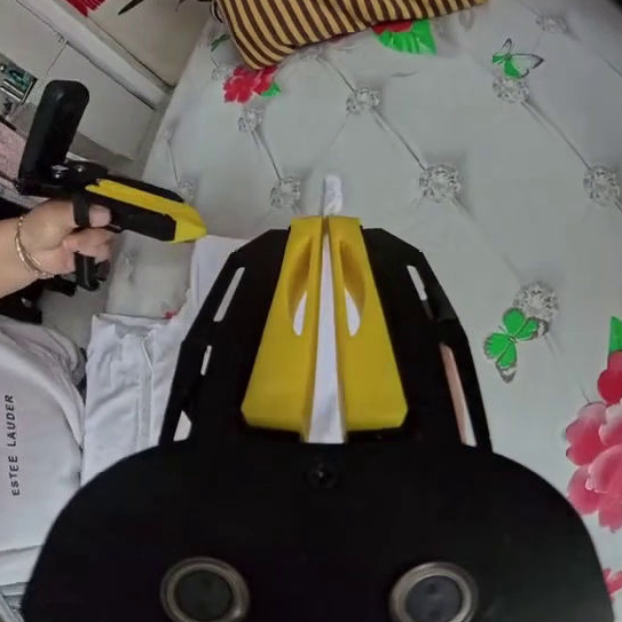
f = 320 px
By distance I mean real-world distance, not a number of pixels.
The straight-line distance between point 282,378 and point 433,221 is 8in.
The straight-line distance between point 403,22 and the cover @ 493,148 is 7in.
The straight-line distance between point 584,143 and point 403,312 is 10in.
The straight-line distance between point 68,233 and point 194,346 is 9in.
The distance from the camera to the cover @ 493,148 is 8in.
